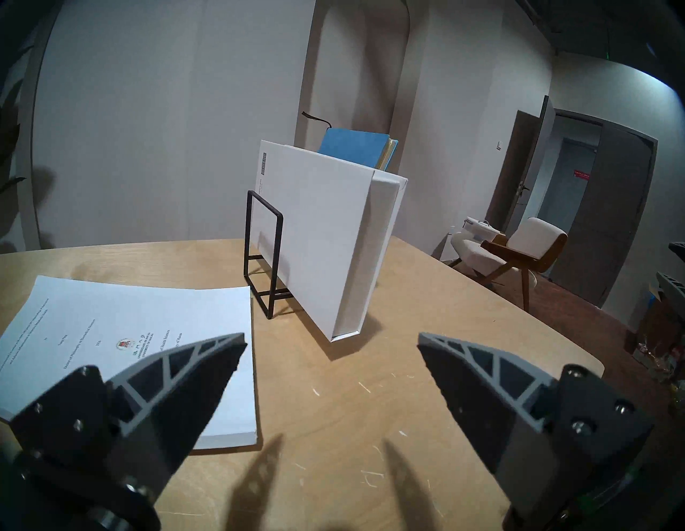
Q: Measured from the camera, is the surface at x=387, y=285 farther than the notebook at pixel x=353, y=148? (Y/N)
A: Y
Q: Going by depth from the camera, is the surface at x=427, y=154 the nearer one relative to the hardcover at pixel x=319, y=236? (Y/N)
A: N
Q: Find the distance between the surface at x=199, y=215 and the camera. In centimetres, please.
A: 122.3 cm, roughly.
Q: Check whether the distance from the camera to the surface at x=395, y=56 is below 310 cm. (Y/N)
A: Y
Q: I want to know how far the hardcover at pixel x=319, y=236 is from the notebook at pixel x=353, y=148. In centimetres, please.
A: Approximately 14.7 cm.
